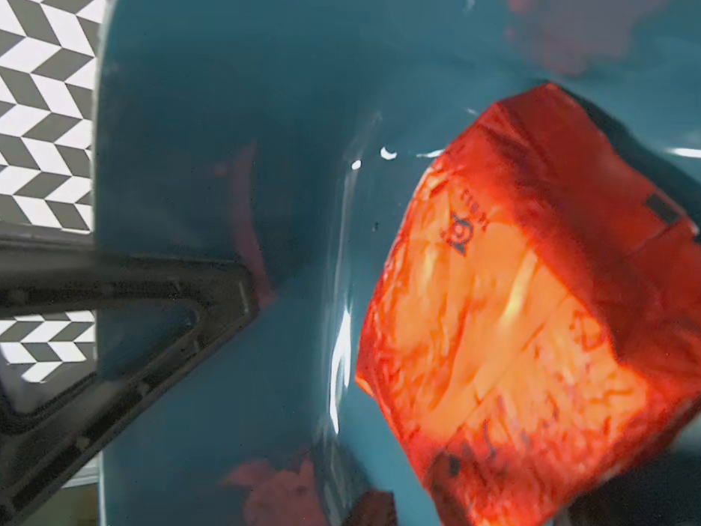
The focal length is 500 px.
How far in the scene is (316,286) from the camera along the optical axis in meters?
0.158

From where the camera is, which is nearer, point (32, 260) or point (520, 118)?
point (520, 118)

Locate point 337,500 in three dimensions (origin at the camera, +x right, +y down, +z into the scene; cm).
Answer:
(-0.2, 6.7, 16.4)

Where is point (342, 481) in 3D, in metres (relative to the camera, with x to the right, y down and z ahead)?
(-0.001, 0.062, 0.164)

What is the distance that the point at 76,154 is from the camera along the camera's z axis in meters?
0.438

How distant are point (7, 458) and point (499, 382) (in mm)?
108

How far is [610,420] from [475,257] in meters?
0.030

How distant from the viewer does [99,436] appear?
12.8cm

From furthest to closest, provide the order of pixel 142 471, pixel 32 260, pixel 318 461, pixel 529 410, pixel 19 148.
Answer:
pixel 19 148 → pixel 318 461 → pixel 142 471 → pixel 32 260 → pixel 529 410

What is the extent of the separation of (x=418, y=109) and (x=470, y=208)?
38mm

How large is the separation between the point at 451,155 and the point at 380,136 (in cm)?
4.2

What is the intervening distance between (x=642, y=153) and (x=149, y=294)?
0.112 meters

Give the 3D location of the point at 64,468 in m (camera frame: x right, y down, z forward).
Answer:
(-0.061, 0.041, 0.125)

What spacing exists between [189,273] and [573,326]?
0.311 feet

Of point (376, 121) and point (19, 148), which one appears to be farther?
point (19, 148)

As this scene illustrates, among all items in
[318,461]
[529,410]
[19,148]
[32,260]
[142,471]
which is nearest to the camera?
[529,410]

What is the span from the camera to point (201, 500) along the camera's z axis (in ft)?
0.503

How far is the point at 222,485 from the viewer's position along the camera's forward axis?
15.6 centimetres

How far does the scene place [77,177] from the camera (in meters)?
0.450

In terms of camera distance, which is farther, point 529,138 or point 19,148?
point 19,148

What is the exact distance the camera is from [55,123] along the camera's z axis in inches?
16.45

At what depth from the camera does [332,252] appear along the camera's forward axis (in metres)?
0.155

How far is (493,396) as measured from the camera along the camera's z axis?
82 mm
